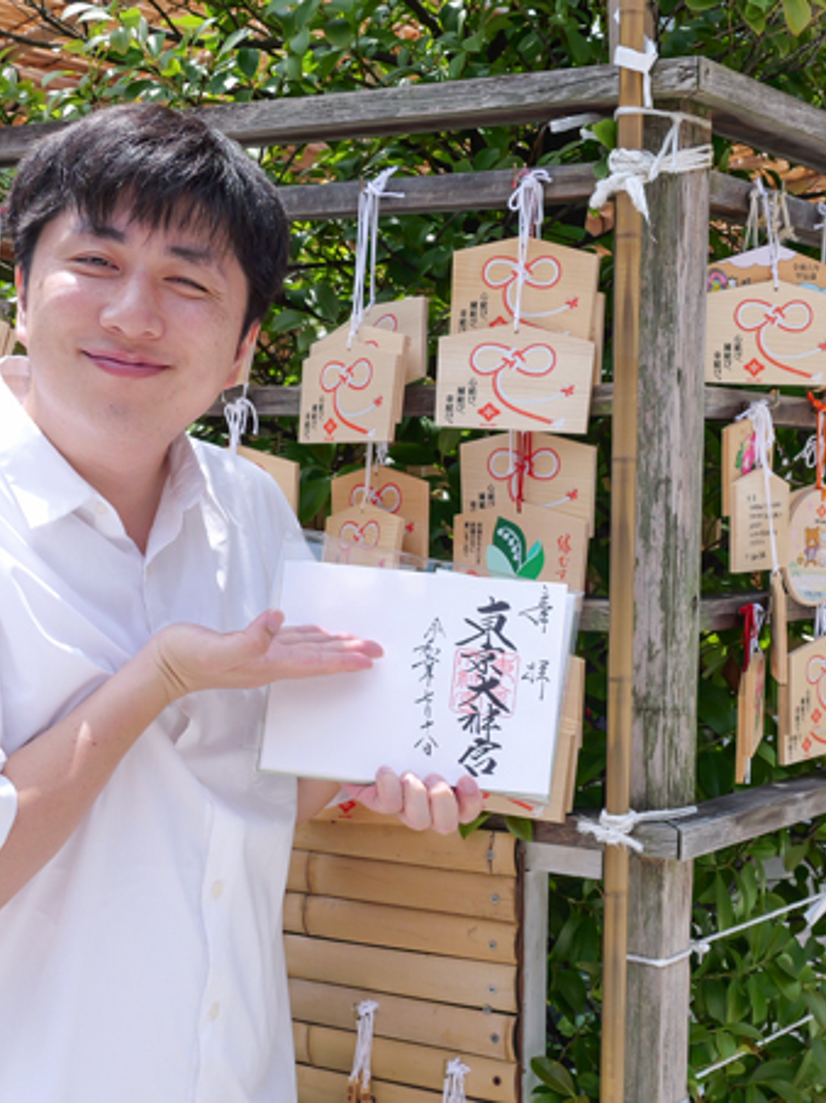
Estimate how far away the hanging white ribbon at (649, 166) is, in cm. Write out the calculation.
Edges: (670, 111), (647, 221)
Real span ~ 15.0 cm
Span in pixels = sqrt((670 - 647)**2 + (221 - 111)**2) = 112 px
Focal length ~ 1350 px
Distance = focal length * real span / span in pixels = 1350 * 15.0 / 112 = 180.8 cm
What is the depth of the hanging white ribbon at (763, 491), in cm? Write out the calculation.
Edges: (761, 401), (755, 571)
Real span ~ 25.2 cm
Span in pixels = sqrt((761 - 755)**2 + (571 - 401)**2) = 170 px
Distance = focal length * real span / span in pixels = 1350 * 25.2 / 170 = 200.1 cm
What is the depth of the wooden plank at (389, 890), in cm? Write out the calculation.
Edges: (289, 871), (519, 900)
Real span ~ 35.3 cm
Span in pixels = sqrt((519 - 289)**2 + (900 - 871)**2) = 232 px
Distance = focal length * real span / span in pixels = 1350 * 35.3 / 232 = 205.4 cm
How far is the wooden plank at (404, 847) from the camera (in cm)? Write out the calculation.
Edges: (294, 836), (516, 854)
Real span ~ 33.7 cm
Span in pixels = sqrt((516 - 294)**2 + (854 - 836)**2) = 223 px
Distance = focal length * real span / span in pixels = 1350 * 33.7 / 223 = 204.0 cm
